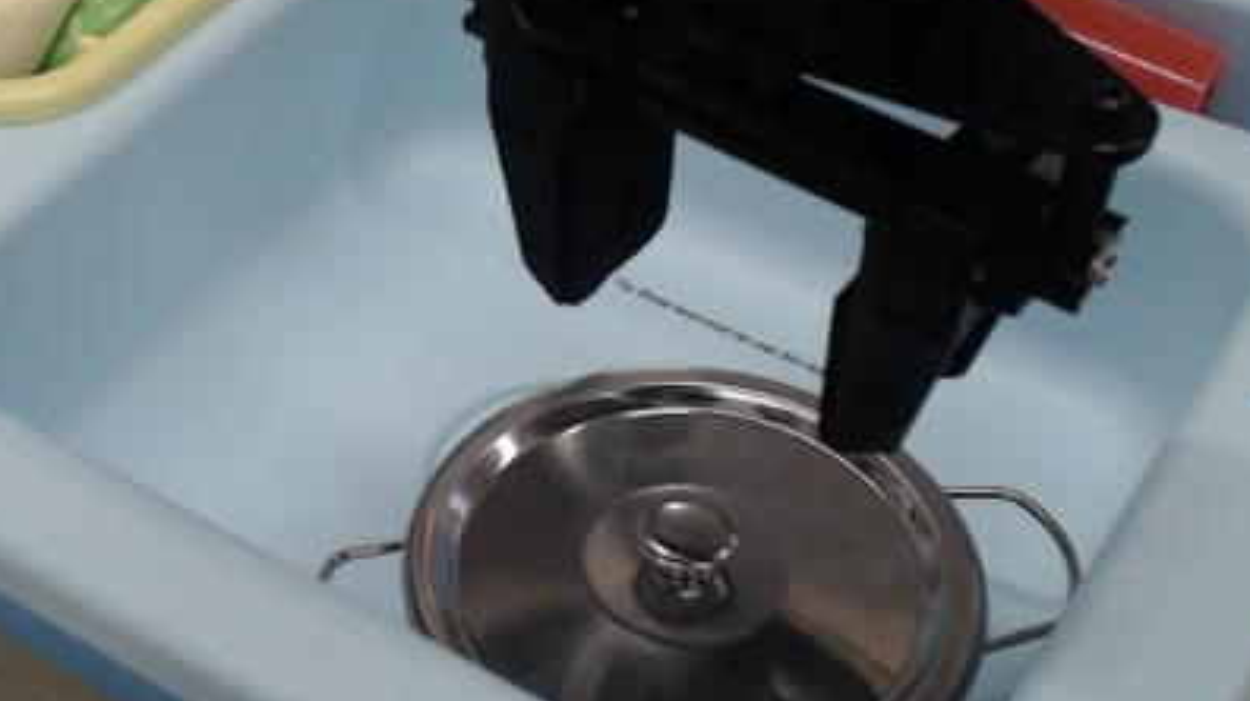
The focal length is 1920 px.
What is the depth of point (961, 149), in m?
0.244
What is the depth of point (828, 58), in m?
0.240
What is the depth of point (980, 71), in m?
0.237
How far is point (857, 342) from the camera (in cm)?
26.2
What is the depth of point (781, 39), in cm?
24.2
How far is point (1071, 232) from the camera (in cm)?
24.1
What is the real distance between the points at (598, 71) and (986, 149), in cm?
5.9
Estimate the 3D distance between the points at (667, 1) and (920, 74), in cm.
3.4
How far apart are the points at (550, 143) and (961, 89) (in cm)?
6.5
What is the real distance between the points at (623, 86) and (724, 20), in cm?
3.2
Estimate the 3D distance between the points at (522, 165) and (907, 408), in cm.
6.7
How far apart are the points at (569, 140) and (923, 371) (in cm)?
6.1
